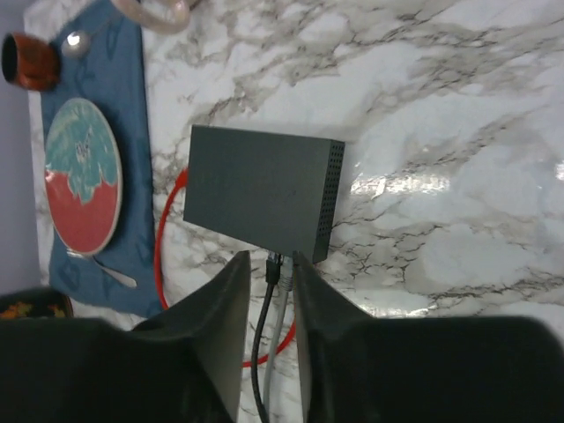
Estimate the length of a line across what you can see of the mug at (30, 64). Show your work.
Physical size ≈ 7.8 cm
Edges: (26, 88), (35, 37)
Size in pixels = √((35 − 26)² + (88 − 37)²) = 52 px
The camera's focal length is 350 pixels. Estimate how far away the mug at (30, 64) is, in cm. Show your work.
Distance from the camera = focal length × physical size ÷ size in pixels = 350 × 7.8 ÷ 52 = 52.5 cm
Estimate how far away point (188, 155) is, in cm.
38.8
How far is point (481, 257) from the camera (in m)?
0.230
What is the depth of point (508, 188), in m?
0.219
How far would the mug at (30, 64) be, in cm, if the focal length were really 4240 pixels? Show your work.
Distance from the camera = focal length × physical size ÷ size in pixels = 4240 × 7.8 ÷ 52 = 636.0 cm
